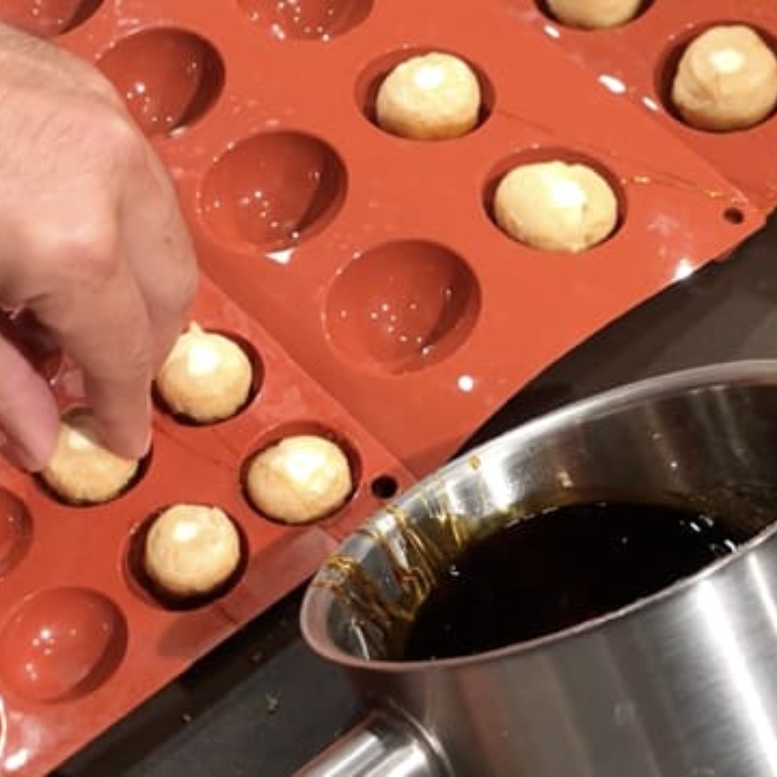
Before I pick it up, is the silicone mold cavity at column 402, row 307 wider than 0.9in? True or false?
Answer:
True.
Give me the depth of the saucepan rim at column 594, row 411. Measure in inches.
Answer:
20.6in from the camera.
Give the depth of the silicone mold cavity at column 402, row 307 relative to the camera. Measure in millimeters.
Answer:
Estimated at 675mm.
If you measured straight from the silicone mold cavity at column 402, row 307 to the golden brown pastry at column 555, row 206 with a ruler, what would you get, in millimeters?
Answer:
My estimate is 59mm.
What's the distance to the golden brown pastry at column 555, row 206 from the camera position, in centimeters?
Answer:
Somewhere near 65.0cm.
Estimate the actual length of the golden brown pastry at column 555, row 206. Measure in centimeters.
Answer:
That's around 3.6cm.
